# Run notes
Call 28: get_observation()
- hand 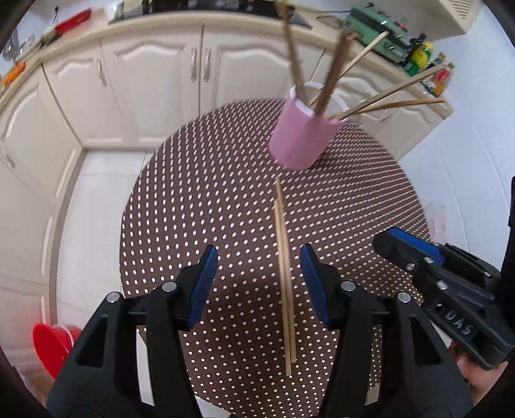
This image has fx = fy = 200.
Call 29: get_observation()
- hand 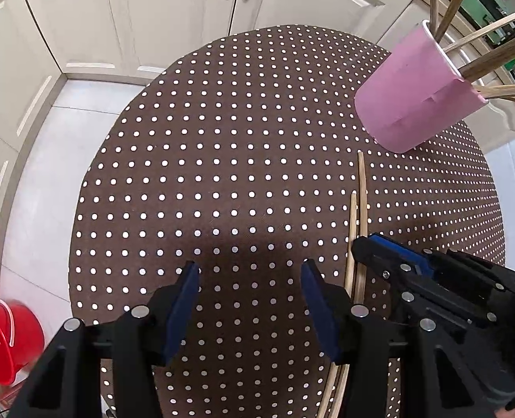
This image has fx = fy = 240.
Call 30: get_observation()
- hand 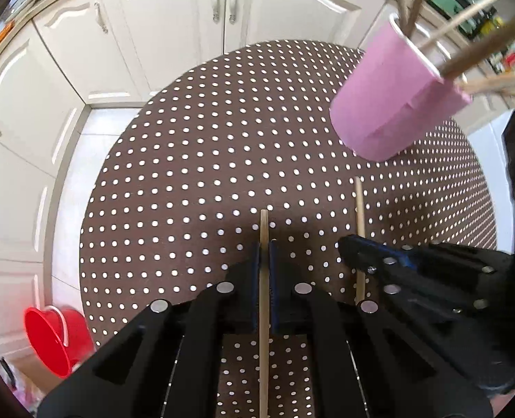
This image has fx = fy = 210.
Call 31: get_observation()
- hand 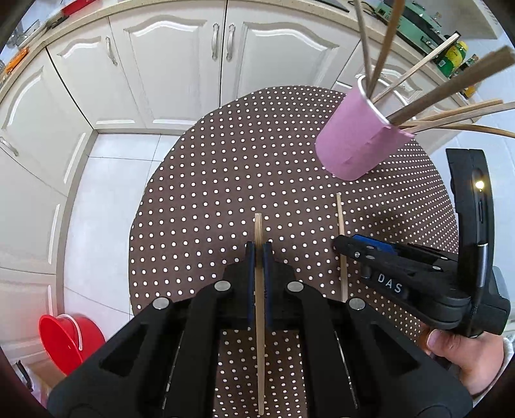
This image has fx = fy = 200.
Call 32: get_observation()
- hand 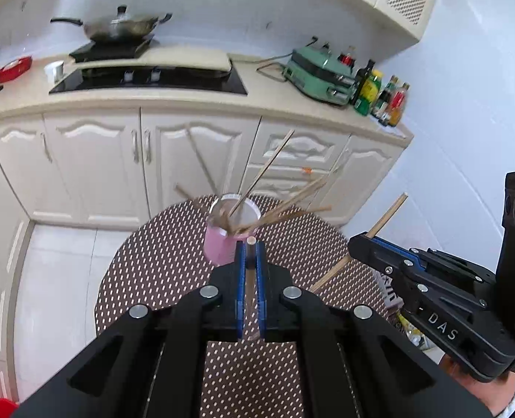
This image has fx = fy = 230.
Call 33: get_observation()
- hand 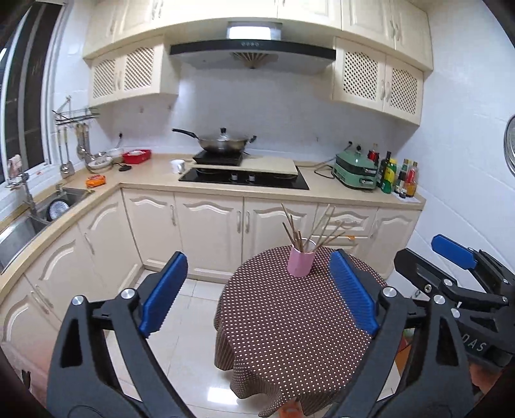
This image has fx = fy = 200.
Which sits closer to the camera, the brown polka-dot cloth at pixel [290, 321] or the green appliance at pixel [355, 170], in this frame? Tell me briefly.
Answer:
The brown polka-dot cloth, by the look of it.
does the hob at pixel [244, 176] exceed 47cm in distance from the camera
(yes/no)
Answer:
yes
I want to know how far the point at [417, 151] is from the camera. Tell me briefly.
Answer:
108.2cm, roughly.
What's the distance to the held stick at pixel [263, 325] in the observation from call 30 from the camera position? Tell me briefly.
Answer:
It's roughly 12.6cm from the lens.
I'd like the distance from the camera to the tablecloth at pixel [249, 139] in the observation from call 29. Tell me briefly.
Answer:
I'd say 16.7cm.
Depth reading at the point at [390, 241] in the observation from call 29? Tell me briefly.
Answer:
15.0cm.
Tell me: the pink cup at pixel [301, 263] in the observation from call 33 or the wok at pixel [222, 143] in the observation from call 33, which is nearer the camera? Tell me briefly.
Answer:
Looks like the pink cup.
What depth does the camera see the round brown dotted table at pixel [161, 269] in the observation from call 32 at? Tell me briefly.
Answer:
Approximately 36.1cm.
